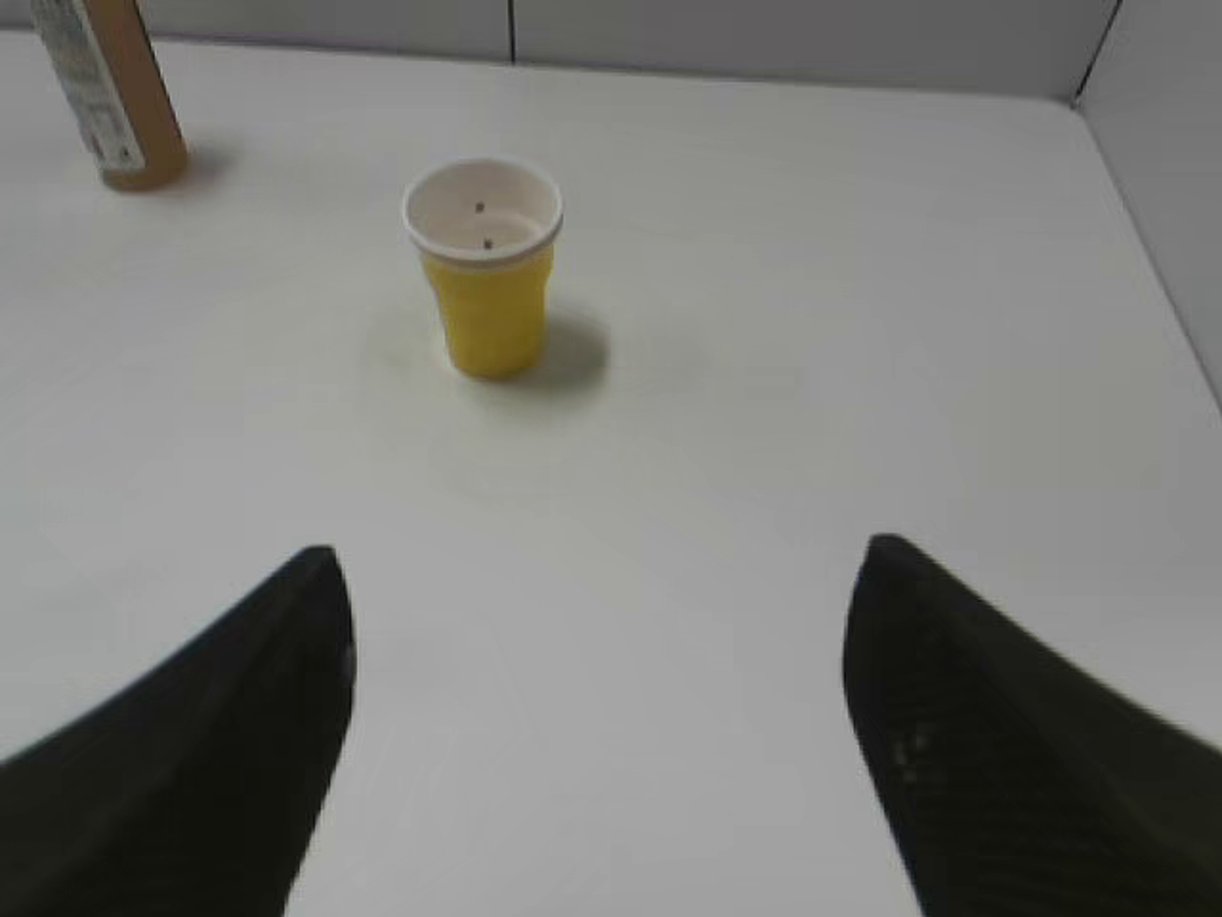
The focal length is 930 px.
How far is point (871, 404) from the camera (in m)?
0.455
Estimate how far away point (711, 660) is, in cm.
36.6
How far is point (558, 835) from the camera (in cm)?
32.3
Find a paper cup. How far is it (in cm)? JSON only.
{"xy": [485, 289], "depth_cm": 40.8}
